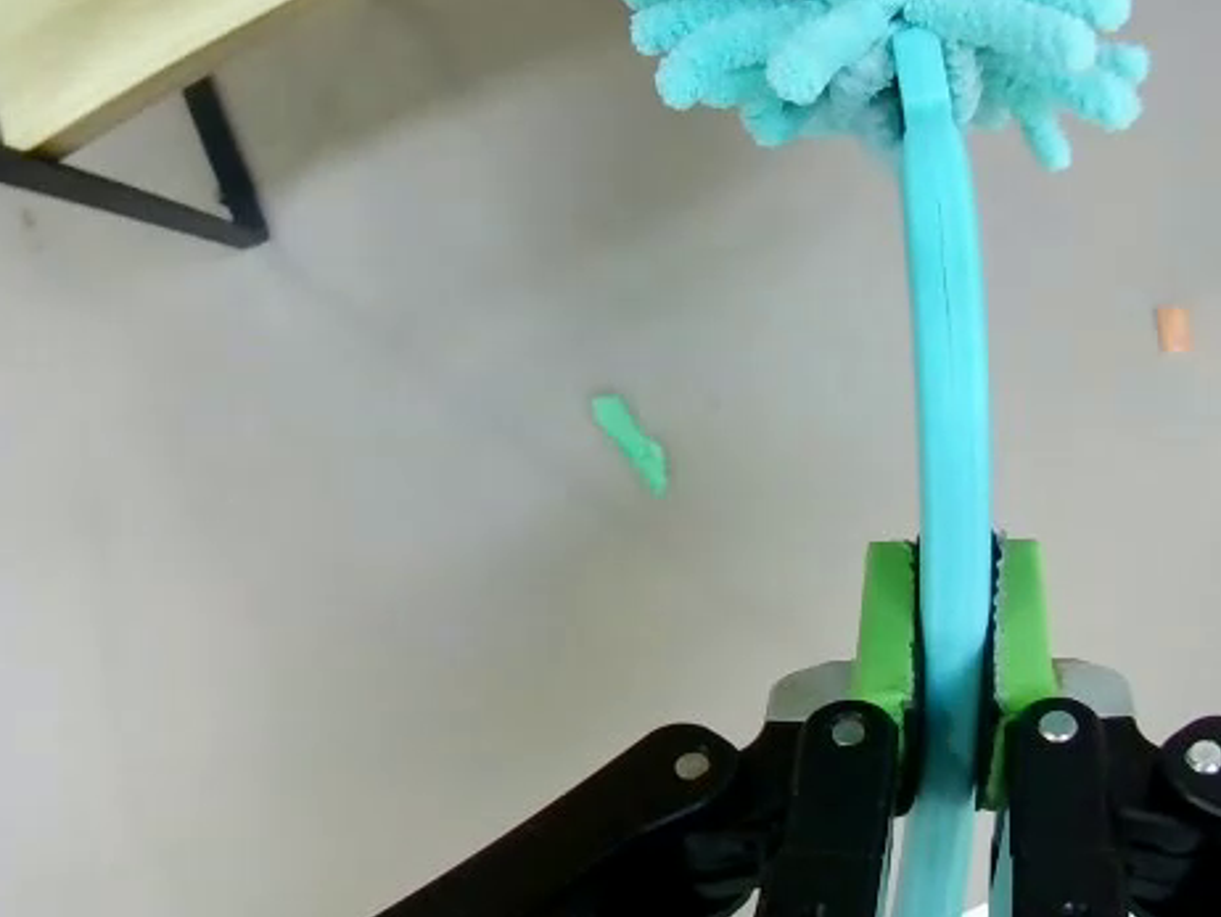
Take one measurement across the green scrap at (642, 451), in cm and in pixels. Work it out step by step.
Real span ≈ 4.2 cm
Endpoints: (599, 396), (667, 484)
Span in the image = √((667 − 599)² + (484 − 396)²) = 111 px
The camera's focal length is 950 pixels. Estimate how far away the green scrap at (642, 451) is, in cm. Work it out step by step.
Distance = focal length × real span ÷ span in the image = 950 × 4.2 ÷ 111 = 35.9 cm
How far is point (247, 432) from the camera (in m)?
0.339
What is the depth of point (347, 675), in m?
0.342
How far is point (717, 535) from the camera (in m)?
0.357
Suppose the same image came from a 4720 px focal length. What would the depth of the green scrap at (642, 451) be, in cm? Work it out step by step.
Distance = focal length × real span ÷ span in the image = 4720 × 4.2 ÷ 111 = 178.6 cm
